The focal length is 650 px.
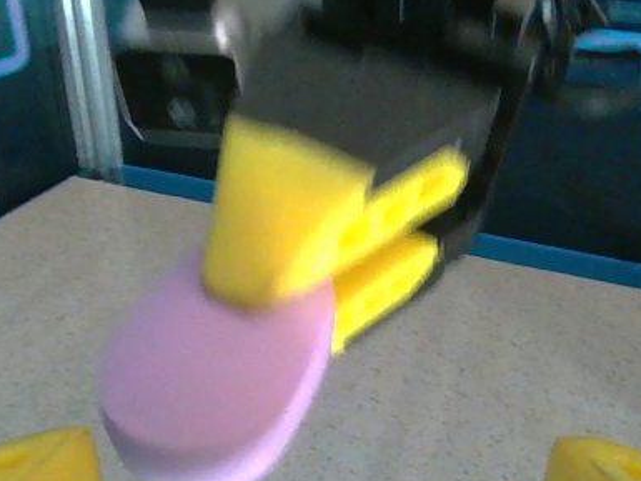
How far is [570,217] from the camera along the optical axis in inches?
26.20

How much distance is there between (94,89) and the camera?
792mm

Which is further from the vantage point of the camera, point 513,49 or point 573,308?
point 573,308

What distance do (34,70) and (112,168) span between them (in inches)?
6.36

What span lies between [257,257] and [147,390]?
3.3 centimetres

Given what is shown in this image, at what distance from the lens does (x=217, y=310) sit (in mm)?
132

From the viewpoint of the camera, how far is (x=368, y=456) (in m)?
0.424

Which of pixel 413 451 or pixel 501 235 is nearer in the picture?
pixel 413 451

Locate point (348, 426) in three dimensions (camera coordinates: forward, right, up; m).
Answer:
(0.447, 0.019, -0.128)

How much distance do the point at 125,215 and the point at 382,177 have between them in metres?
0.627

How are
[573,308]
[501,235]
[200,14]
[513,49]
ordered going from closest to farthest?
[513,49] → [200,14] → [573,308] → [501,235]

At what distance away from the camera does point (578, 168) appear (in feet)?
2.102

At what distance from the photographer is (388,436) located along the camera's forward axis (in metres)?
0.440

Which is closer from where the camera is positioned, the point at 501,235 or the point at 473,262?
the point at 473,262

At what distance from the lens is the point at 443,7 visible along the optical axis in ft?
0.503

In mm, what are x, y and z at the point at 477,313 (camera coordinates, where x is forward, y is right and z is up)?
(565, 136, -63)

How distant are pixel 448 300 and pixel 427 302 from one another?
2.0 centimetres

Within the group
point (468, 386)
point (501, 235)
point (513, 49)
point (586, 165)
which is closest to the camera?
point (513, 49)

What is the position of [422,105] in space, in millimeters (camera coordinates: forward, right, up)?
(138, 21, 29)

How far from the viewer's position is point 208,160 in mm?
807

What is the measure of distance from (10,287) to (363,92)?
54.0 centimetres

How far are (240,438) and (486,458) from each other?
1.165 ft

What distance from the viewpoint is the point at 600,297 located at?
1.942 ft
